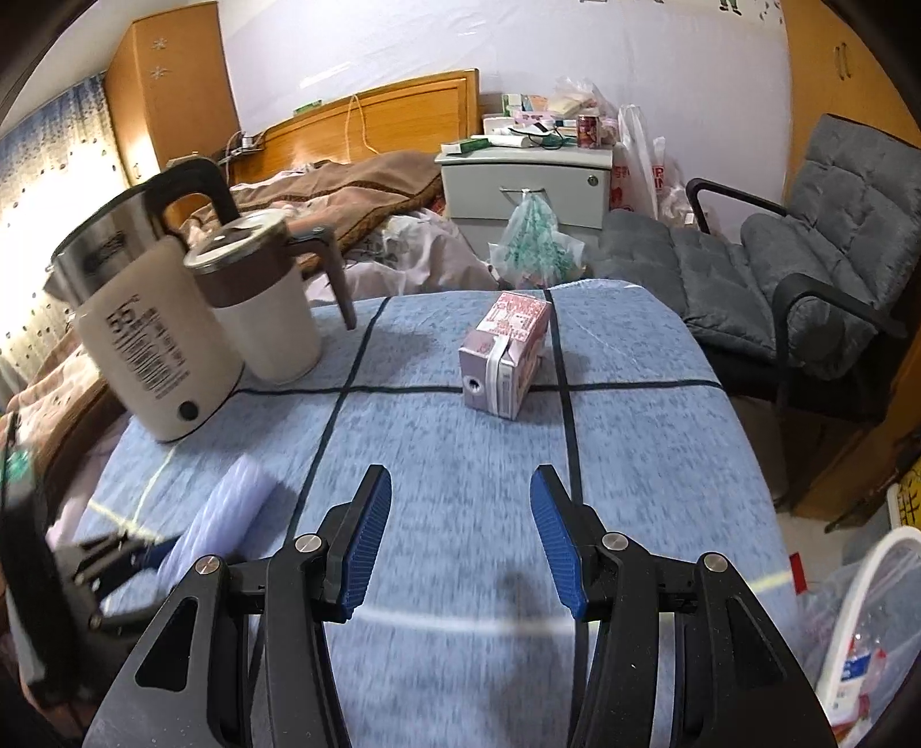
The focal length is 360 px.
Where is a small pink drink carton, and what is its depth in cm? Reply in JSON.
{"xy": [507, 354], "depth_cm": 19.7}
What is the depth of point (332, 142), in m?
1.125
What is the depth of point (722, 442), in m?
0.186
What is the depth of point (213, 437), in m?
0.247
